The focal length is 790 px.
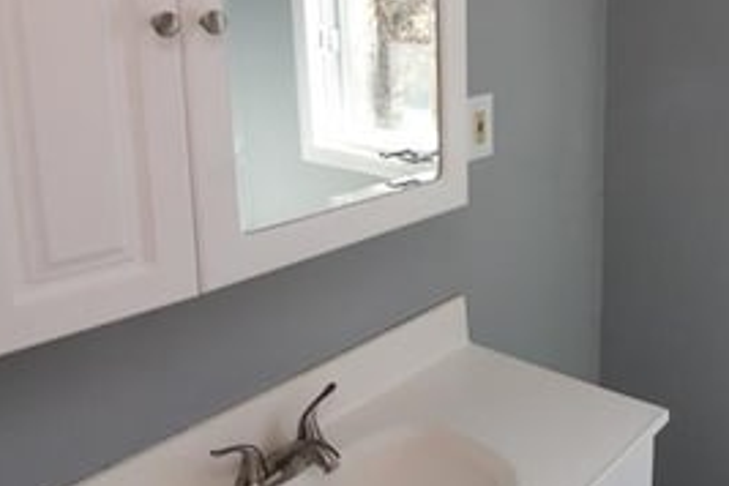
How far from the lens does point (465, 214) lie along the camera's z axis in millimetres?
1572

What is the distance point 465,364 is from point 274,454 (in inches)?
15.8

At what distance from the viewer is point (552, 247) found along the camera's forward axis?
1813 mm

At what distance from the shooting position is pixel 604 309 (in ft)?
6.63

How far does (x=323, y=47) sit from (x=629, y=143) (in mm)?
955

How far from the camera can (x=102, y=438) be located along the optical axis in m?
1.15

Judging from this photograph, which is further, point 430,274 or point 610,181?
point 610,181

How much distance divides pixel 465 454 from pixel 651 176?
0.90 meters

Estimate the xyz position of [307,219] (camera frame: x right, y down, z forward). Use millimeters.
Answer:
(-70, -35, 1142)

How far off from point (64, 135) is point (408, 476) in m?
0.74

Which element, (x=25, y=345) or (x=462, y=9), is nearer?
(x=25, y=345)

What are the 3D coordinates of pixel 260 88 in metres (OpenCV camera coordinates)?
(-0.13, -0.21, 1.11)

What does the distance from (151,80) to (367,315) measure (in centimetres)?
63

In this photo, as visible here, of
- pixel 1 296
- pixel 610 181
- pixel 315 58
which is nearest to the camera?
pixel 1 296

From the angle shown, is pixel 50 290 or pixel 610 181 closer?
pixel 50 290

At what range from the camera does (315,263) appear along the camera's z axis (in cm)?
133

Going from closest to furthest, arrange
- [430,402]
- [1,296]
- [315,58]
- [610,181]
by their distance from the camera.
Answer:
[1,296]
[315,58]
[430,402]
[610,181]

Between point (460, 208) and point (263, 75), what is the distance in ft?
1.70

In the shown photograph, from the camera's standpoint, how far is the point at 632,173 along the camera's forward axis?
72.9 inches

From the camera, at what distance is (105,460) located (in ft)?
3.79

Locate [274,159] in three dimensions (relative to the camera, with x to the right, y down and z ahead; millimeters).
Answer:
(-113, -116, 1127)

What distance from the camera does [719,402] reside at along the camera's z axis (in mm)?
1847

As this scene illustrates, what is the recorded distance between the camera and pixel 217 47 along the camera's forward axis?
976mm
